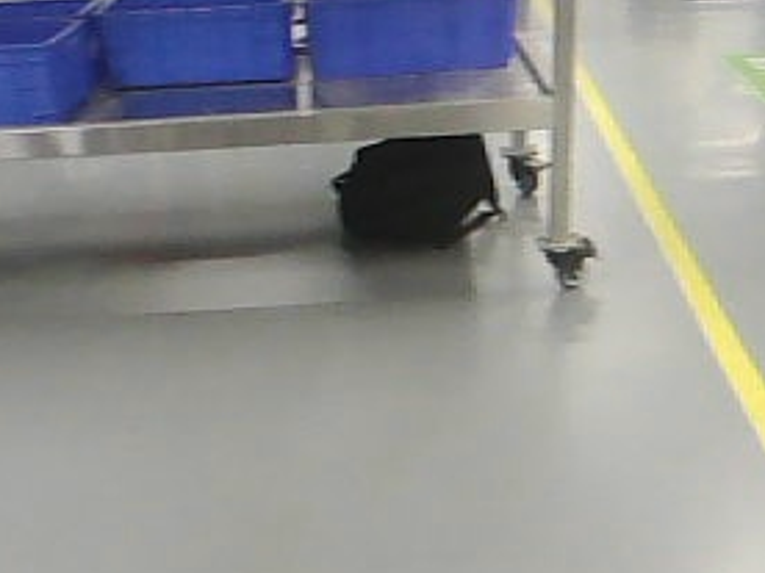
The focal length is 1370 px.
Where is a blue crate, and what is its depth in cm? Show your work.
Position in the image: (408, 23)
Edge pixels: (308, 29), (513, 16)
Apparent size = √((513 − 308)² + (29 − 16)²) = 205 px
True size ≈ 42.8 cm
Depth = focal length × true size ÷ apparent size = 1370 × 42.8 ÷ 205 = 286.0 cm
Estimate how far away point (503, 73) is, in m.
2.880
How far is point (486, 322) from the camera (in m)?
2.636
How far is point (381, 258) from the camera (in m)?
2.988
